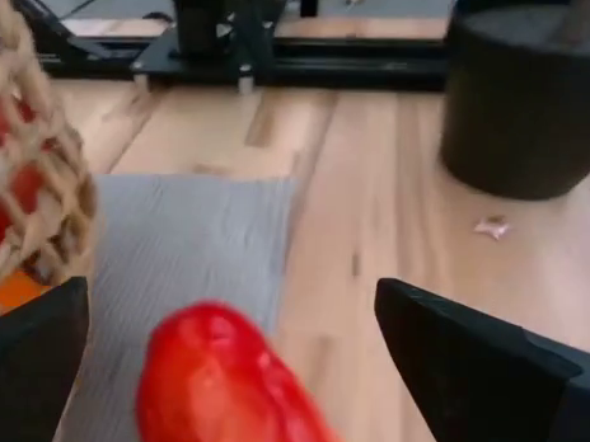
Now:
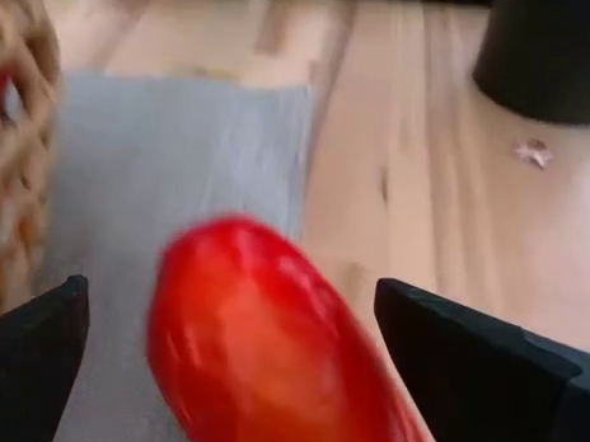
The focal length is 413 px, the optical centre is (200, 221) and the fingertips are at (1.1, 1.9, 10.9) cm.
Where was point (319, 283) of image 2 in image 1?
[275, 363]
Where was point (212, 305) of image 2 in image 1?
[184, 378]
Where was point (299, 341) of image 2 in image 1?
[251, 411]
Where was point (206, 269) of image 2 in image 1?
[183, 349]
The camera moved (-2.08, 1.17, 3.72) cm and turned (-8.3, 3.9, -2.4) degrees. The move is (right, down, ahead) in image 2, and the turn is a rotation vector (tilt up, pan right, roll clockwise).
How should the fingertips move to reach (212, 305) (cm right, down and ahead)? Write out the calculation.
In image 1: (184, 378)
Lens distortion: small
With the camera's turn undone = (184, 378) rotated by (8.3, -3.9, 2.4) degrees = (152, 312)
Shift in x = 152 - 212 = -60 px
Pixels from centre = 152 - 200 = -48 px
Depth = (focal length · move right - pixels from centre · move ahead) / shift = (413 · (-2.08) - (-48) · 3.72) / (-60) = (-859.04 - (-178.56)) / (-60) = -680.48 / (-60) = 11.3 cm
Right of the camera = (x - centre x) · depth / focal length = (212 - 200) · 11.3 / 413 = 0.3 cm
Down from the camera = (y - centre y) · depth / focal length = (305 - 221) · 11.3 / 413 = 2.3 cm
Offset = (right, down, depth) - fingertips = (0.3, 2.3, 11.3) - (1.1, 1.9, 10.9) = (-0.8, 0.4, 0.4) cm
Would the fingertips close on that exact spot? yes
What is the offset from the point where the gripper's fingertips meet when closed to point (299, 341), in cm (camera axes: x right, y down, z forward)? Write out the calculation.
In image 1: (251, 411)
Lens distortion: small
With the camera's turn undone = (251, 411) rotated by (8.3, -3.9, 2.4) degrees = (214, 343)
Shift in x = 214 - 299 = -85 px
Pixels from centre = 214 - 200 = 14 px
Depth = (focal length · move right - pixels from centre · move ahead) / shift = (413 · (-2.08) - 14 · 3.72) / (-85) = (-859.04 - 52.08) / (-85) = -911.12 / (-85) = 10.7 cm
Right of the camera = (x - centre x) · depth / focal length = (299 - 200) · 10.7 / 413 = 2.6 cm
Down from the camera = (y - centre y) · depth / focal length = (341 - 221) · 10.7 / 413 = 3.1 cm
Offset = (right, down, depth) - fingertips = (2.6, 3.1, 10.7) - (1.1, 1.9, 10.9) = (1.5, 1.2, -0.2) cm
Would the fingertips close on that exact spot? maybe
